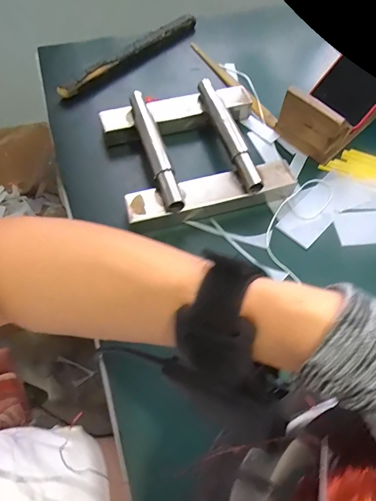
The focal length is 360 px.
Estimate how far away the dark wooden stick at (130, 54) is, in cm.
53.7
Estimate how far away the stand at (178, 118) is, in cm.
43.3
